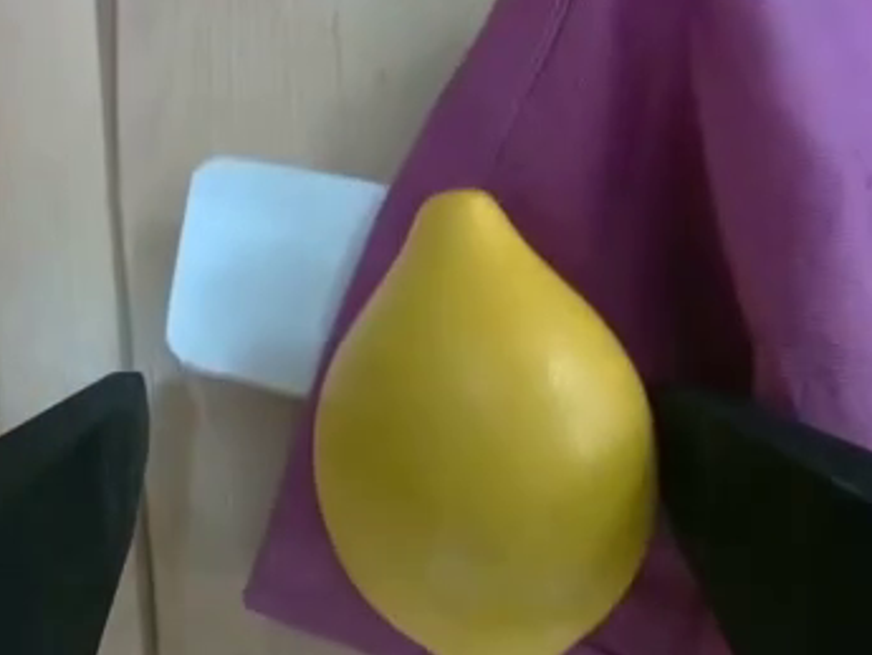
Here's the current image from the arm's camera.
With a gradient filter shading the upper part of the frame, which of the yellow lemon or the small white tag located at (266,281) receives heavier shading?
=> The small white tag
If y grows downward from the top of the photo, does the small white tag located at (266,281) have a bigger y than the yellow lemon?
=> No
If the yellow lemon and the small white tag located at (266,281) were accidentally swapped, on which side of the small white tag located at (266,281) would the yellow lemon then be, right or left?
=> Left
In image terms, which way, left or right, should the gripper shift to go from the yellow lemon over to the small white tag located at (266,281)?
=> Left
